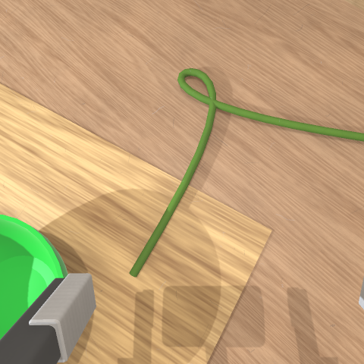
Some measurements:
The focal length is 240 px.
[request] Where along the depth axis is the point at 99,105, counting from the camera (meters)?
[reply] Approximately 0.241 m
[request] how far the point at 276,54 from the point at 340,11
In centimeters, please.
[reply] Approximately 8.3 cm
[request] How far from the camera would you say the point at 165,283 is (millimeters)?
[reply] Approximately 191 mm
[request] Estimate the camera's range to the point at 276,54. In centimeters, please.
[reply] Approximately 22.8 cm
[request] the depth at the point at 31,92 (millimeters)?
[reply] Approximately 256 mm
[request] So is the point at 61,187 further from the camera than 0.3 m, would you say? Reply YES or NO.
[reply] NO
